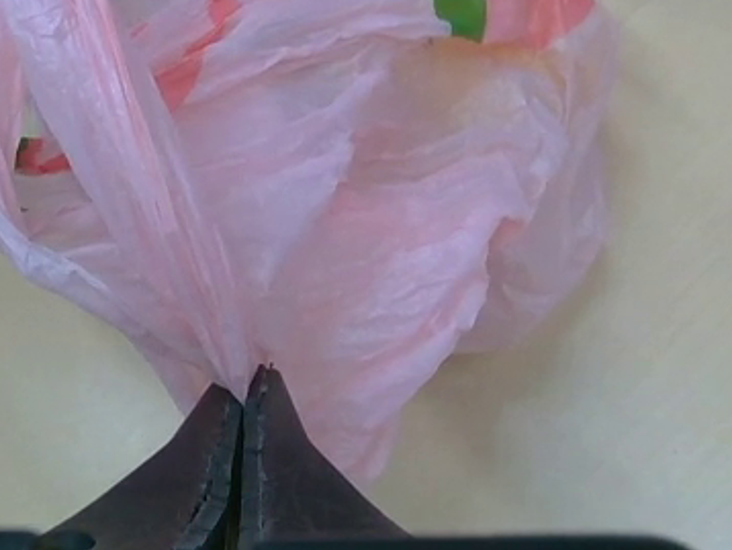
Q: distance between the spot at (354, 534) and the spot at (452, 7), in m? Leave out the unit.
0.155

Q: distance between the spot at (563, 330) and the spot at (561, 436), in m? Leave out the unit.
0.036

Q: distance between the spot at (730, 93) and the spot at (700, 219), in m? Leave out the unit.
0.049

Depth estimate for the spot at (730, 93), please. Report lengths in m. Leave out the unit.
0.297

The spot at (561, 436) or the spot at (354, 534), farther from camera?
spot at (561, 436)

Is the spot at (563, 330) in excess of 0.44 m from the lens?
Nope.

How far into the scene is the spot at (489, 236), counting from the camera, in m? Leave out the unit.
0.218

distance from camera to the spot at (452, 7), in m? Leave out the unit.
0.201

